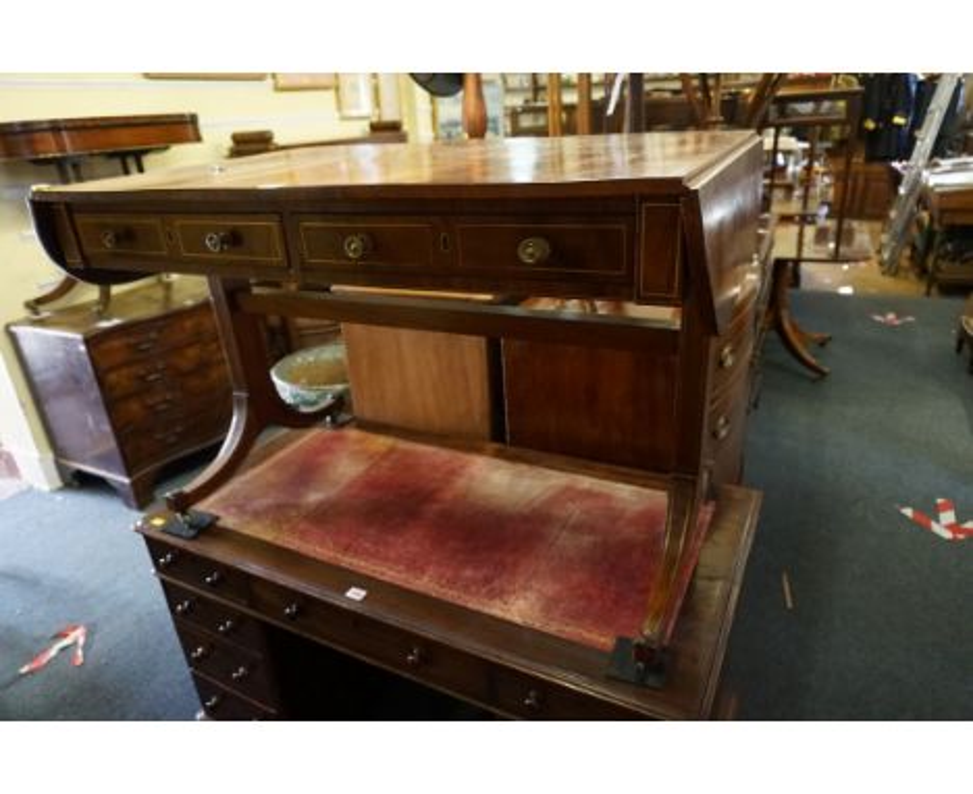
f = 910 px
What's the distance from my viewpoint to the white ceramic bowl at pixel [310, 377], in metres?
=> 3.294 m
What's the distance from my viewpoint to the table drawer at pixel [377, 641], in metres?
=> 1.767 m
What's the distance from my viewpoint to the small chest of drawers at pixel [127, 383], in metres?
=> 3.380 m
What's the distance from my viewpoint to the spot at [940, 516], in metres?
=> 3.119 m
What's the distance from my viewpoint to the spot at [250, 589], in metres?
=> 1.924 m
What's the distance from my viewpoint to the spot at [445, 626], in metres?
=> 1.661 m
